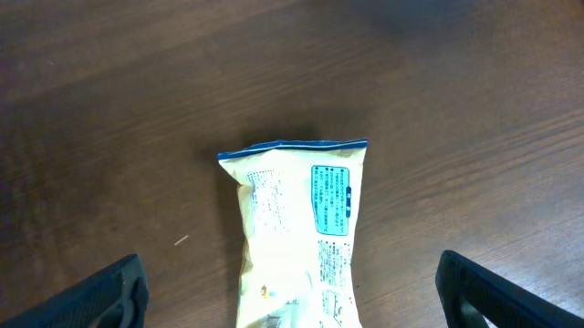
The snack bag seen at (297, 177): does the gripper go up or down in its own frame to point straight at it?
down
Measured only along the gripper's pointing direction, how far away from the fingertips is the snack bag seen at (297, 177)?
6.4 inches
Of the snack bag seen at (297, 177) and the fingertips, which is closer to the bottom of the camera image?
the fingertips
